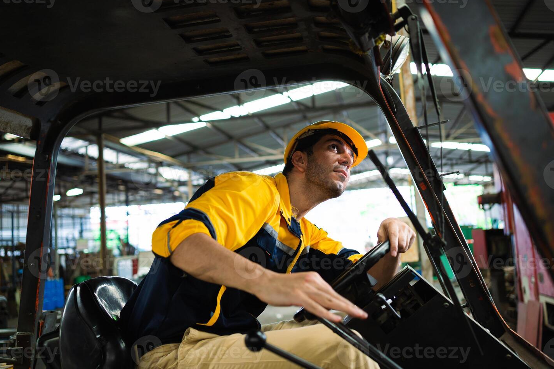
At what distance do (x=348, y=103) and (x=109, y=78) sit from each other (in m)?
13.0

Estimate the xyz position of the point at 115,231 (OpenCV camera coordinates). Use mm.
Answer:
(-8312, 2433, 22221)

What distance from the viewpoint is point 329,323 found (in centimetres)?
133

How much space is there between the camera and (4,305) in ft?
26.7

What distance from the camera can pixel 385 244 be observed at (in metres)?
1.90

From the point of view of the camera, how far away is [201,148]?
1624 cm

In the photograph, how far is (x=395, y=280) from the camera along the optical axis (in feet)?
6.04

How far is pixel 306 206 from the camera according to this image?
2341 millimetres

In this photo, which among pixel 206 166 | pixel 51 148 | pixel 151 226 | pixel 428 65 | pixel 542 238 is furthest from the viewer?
pixel 151 226

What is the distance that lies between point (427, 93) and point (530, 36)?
4264mm

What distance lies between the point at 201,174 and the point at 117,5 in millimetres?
17457

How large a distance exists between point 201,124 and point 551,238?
12.9 meters

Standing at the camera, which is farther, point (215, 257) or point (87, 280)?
point (87, 280)

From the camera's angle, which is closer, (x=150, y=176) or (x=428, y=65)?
(x=428, y=65)

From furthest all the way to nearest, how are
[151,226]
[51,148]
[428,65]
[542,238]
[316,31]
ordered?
1. [151,226]
2. [51,148]
3. [316,31]
4. [428,65]
5. [542,238]

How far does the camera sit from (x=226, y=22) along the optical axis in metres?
1.72

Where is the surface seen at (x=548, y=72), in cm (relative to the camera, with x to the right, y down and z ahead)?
(660, -273, 1055)

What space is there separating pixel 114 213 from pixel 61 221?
164 inches

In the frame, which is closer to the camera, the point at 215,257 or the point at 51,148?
the point at 215,257

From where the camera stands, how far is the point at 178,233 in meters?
1.39

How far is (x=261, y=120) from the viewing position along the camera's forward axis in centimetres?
1417

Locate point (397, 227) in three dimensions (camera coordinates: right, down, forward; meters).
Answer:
(0.56, 0.20, 2.02)

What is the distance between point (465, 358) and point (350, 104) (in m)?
11.9
